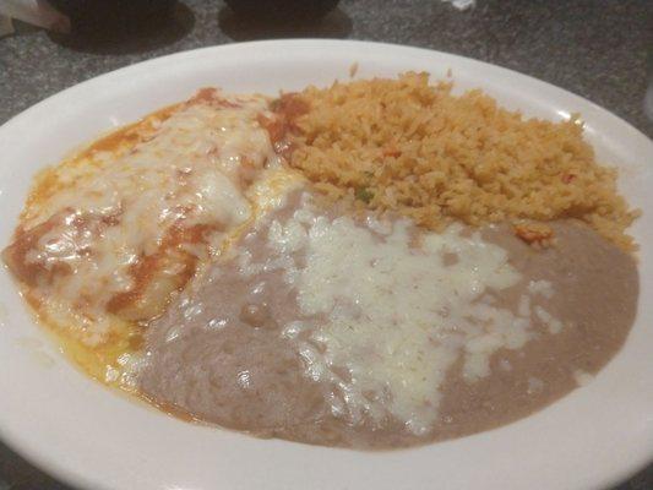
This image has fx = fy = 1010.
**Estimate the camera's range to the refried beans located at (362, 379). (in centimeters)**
Around 35.7 cm.

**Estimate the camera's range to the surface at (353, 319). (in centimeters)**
Around 37.2 cm.

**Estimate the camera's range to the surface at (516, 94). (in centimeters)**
Around 47.5 cm.

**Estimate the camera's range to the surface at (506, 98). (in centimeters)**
Around 47.5 cm.

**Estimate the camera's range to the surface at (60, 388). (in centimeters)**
Around 34.9 cm.

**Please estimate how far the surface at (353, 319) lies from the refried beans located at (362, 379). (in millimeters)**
Around 25 mm.

